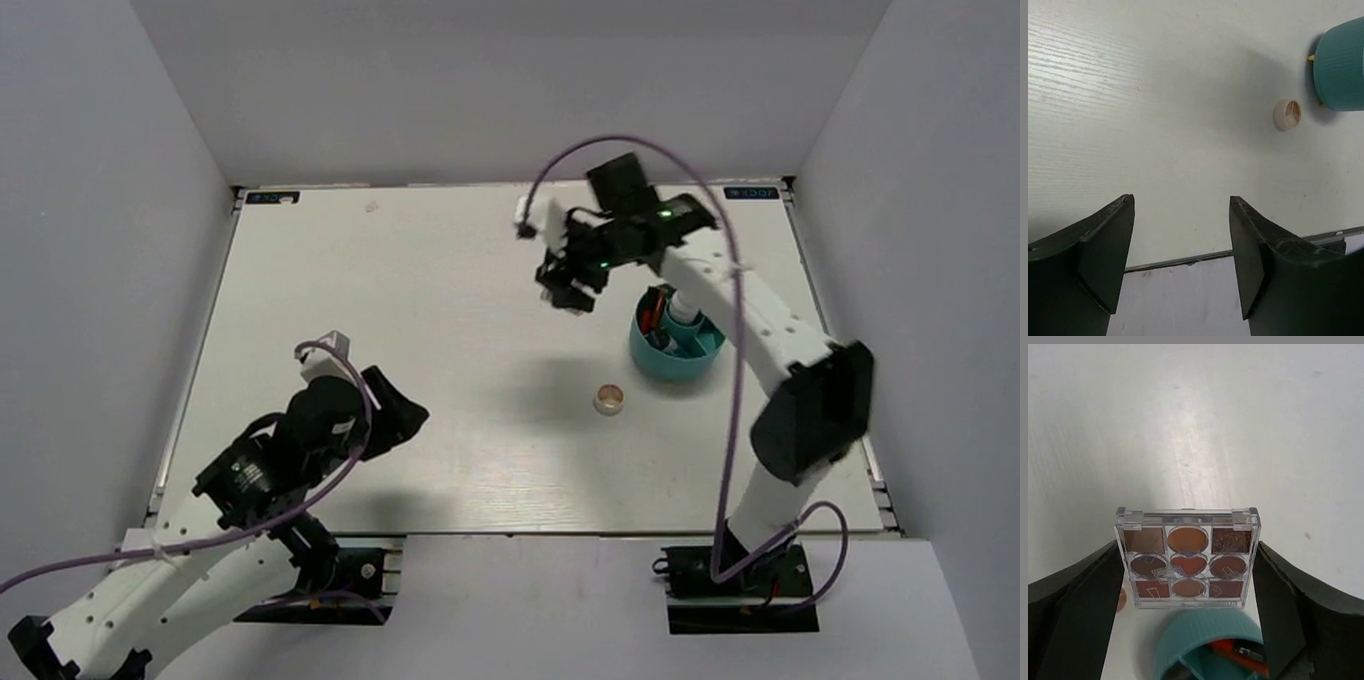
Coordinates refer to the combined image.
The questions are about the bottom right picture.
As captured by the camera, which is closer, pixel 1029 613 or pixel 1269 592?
pixel 1029 613

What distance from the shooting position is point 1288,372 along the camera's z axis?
347 millimetres

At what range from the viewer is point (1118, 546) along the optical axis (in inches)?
5.29

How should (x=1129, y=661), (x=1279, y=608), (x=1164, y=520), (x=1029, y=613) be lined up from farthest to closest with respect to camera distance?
(x=1129, y=661) > (x=1164, y=520) > (x=1279, y=608) > (x=1029, y=613)

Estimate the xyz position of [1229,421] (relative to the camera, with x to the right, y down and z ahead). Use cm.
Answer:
(4.0, -10.7, 34.4)

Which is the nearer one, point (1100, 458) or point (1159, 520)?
point (1159, 520)

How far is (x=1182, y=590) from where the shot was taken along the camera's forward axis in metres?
0.154

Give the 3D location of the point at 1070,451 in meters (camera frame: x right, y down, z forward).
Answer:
(-0.139, -0.067, 0.320)

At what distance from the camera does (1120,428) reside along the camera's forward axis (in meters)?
0.325

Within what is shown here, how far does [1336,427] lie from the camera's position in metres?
0.368

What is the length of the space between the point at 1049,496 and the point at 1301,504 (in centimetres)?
30.6

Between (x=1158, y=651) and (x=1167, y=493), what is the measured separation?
0.178m

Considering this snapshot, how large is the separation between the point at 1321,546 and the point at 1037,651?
38.3 centimetres

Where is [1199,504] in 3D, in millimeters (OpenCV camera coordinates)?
(4, -9, 352)

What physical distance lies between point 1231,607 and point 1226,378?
0.273 meters

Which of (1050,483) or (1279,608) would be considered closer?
(1279,608)

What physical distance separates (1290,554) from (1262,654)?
5.62 inches

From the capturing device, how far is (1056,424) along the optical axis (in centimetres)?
31.4

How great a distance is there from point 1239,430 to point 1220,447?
0.104ft

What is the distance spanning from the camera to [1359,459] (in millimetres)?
380

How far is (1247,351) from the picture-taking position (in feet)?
1.103

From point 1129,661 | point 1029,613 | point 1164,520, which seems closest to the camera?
point 1029,613

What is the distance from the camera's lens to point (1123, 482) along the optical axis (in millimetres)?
334
